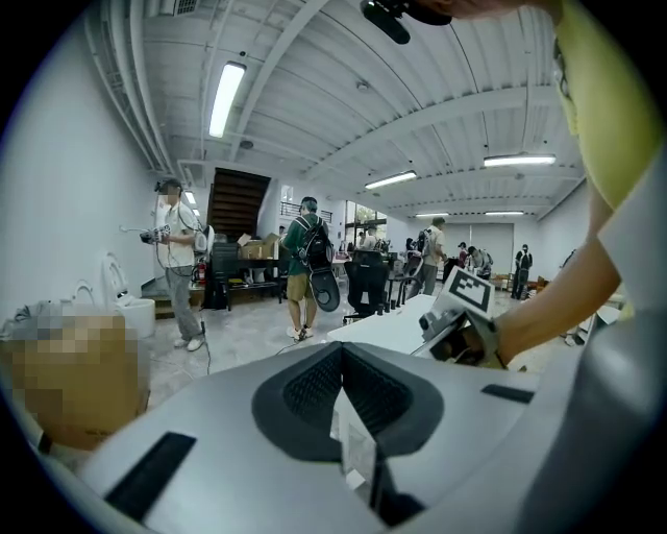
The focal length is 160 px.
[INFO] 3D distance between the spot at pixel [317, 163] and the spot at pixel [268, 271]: 2.62 meters
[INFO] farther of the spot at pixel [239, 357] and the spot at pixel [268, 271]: the spot at pixel [268, 271]
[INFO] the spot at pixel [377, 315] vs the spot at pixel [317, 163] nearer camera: the spot at pixel [377, 315]
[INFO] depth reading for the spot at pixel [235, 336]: 1.60 meters
